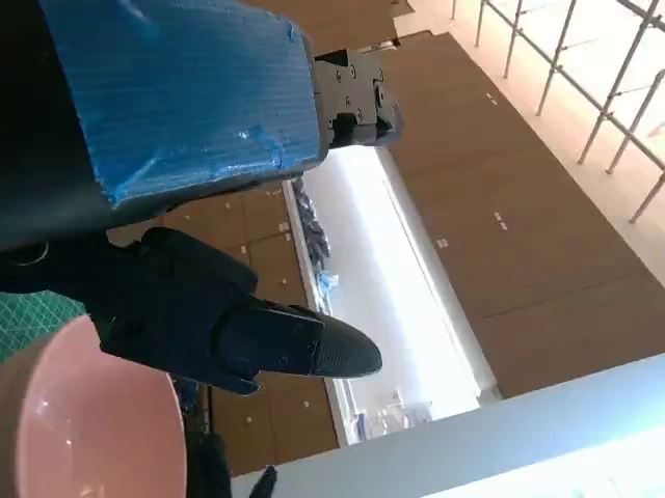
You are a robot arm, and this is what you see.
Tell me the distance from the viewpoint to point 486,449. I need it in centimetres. 99.8 cm
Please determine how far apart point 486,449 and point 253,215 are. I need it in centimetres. 199.9 cm
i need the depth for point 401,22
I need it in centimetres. 382.9 cm
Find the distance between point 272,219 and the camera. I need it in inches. 102.2 in
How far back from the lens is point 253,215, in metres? 2.635 m
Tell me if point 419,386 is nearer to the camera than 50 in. no
